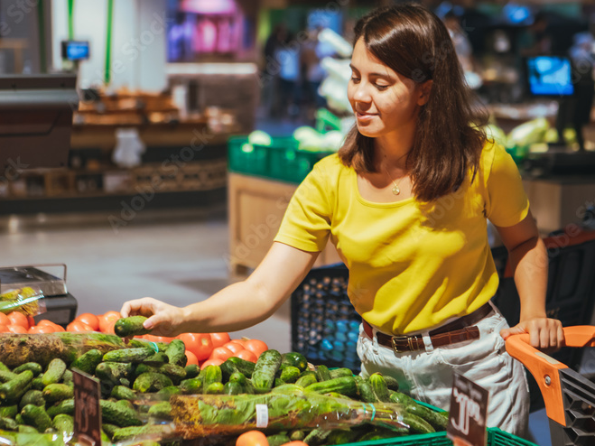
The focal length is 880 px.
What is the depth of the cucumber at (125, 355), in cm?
179.2
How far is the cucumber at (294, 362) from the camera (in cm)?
196.4
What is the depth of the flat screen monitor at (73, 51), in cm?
852.3
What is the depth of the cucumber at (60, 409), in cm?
163.5
